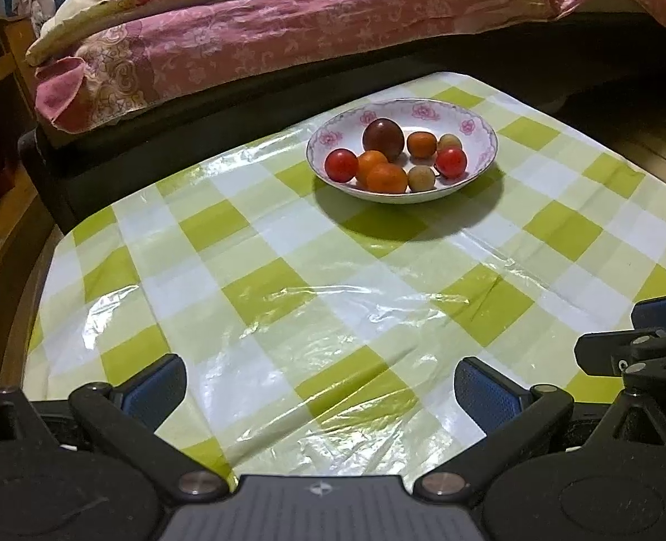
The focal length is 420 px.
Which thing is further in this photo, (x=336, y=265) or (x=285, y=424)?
(x=336, y=265)

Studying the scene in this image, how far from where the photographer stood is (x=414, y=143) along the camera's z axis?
38.4 centimetres

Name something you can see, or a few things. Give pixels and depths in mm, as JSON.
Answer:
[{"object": "dark plum", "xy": [382, 138], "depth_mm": 383}, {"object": "glossy green-and-white check cloth", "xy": [317, 300], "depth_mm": 301}]

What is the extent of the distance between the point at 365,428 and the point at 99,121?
16.60 inches

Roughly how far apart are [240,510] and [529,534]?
1.69 inches

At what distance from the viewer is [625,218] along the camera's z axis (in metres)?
0.302

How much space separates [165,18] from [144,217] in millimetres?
243

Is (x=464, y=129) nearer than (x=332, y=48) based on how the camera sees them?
Yes

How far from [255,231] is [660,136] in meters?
1.156

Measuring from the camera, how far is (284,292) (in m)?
0.310

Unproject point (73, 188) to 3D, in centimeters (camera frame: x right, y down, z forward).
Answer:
(-30.6, -9.6, 41.5)

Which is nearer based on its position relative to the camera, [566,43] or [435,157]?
[435,157]

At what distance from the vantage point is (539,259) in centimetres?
29.4

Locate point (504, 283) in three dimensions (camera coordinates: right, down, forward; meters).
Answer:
(0.125, 0.010, 0.284)

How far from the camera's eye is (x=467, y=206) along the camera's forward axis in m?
0.351

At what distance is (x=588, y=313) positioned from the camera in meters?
0.251

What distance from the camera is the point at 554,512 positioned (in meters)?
0.049

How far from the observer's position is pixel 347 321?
11.15 inches
